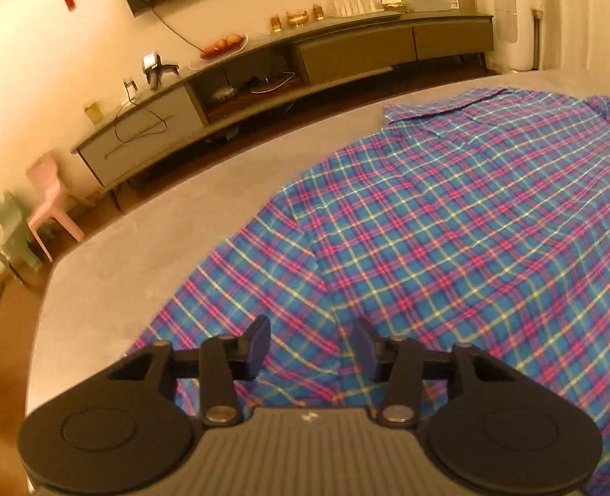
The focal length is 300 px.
The long low grey-brown cabinet at <309, 62> appears at a camera distance of 117.4 cm.
Point <288, 308> appears at a camera distance of 20.0 cm.
Point <204, 328> appears at a camera distance of 20.7 cm.
Point <120, 94> appears at a camera distance of 128.2 cm.
Point <332, 204> appears at a camera distance of 25.6 cm.
Point <131, 243> appears at a camera distance of 31.6 cm.
